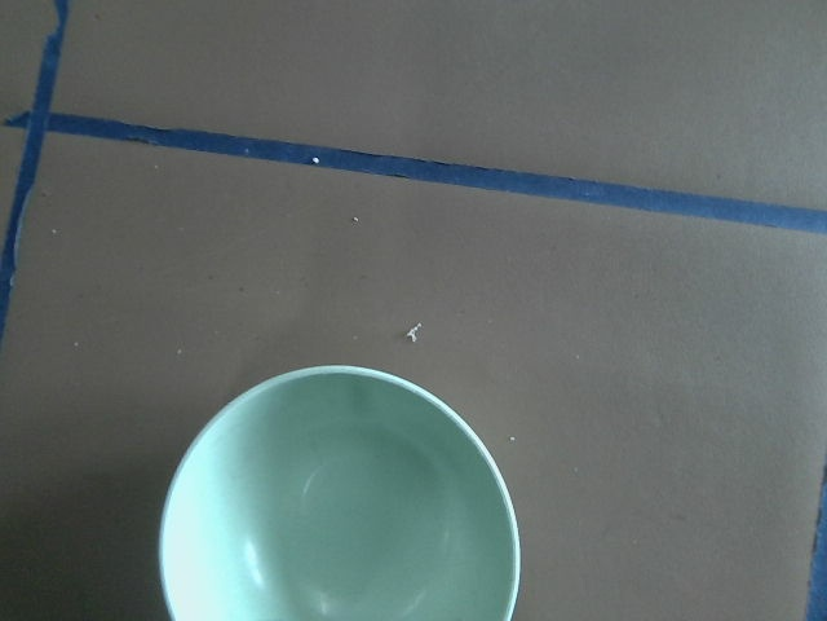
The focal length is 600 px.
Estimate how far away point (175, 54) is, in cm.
29.6
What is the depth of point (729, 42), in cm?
26.8
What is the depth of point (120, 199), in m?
0.295
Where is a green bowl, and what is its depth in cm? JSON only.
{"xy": [337, 494], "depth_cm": 26.9}
